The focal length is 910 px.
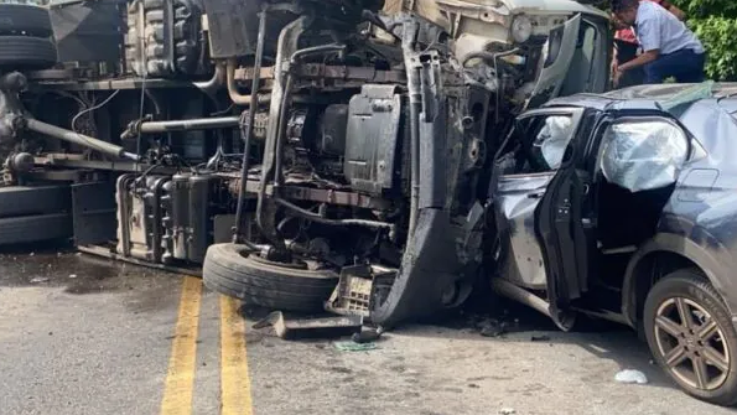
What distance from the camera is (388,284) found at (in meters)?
6.53

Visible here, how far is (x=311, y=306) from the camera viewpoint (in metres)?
6.77

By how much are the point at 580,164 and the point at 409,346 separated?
169 centimetres

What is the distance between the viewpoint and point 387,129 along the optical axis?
6.59 m

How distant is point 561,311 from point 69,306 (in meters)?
4.17

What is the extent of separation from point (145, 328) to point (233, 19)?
316cm

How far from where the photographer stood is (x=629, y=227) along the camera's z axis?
527 centimetres

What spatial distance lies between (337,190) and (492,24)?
205 cm

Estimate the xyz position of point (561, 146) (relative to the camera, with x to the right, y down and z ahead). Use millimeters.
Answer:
(1269, -399, 5863)

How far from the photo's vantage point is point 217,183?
8.44 meters

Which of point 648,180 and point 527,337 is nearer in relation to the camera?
point 648,180

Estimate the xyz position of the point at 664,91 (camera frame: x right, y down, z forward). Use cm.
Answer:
(191, -75, 570)

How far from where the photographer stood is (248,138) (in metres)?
7.43

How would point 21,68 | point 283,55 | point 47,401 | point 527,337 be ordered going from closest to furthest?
point 47,401
point 527,337
point 283,55
point 21,68

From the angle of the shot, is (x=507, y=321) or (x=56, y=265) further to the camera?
(x=56, y=265)

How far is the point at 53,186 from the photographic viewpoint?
34.5 ft

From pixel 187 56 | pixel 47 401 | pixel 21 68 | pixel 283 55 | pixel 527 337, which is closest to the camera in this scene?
pixel 47 401

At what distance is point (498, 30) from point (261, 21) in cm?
199

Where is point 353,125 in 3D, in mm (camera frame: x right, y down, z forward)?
(-107, -619, 6897)

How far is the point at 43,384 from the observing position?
5.47 meters

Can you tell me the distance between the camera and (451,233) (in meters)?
6.20

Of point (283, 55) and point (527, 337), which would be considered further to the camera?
point (283, 55)

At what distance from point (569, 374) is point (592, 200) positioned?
108 cm
